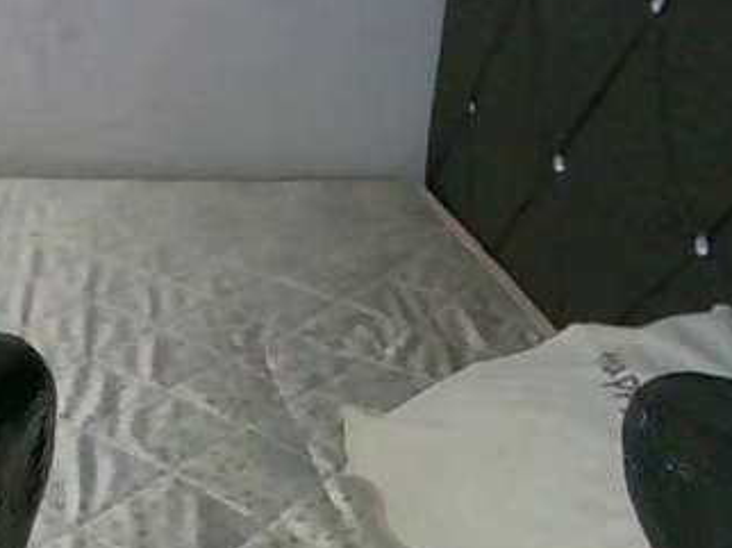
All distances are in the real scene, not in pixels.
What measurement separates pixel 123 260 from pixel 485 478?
25.07 inches

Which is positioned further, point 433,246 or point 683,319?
point 433,246

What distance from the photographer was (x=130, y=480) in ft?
2.260

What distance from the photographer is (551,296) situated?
1012 mm

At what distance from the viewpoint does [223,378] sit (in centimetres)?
84.5

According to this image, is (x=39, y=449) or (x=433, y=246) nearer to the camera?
(x=39, y=449)

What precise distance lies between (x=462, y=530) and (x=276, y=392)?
34.1cm

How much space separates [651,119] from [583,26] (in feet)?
0.535

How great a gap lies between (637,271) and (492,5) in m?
0.465

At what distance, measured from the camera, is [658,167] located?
2.751 feet

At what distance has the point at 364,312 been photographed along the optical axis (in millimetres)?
1002

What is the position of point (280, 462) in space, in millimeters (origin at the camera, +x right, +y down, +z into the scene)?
(-70, 153, 736)

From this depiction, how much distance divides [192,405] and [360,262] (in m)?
0.379

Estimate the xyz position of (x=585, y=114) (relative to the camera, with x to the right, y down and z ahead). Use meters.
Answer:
(0.216, -0.157, 0.956)

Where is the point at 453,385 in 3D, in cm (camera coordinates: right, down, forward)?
(6.3, 8.2, 67.5)

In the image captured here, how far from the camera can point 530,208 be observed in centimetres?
106.5

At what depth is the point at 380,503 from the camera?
2.001 feet

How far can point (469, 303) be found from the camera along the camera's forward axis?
105.0 centimetres

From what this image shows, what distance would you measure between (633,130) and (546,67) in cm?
19.1

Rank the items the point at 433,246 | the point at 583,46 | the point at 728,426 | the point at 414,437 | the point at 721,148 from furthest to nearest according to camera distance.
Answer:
the point at 433,246, the point at 583,46, the point at 721,148, the point at 414,437, the point at 728,426

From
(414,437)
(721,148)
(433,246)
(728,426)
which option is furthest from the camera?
(433,246)

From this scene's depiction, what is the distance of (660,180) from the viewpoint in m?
0.834

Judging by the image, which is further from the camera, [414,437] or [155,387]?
[155,387]
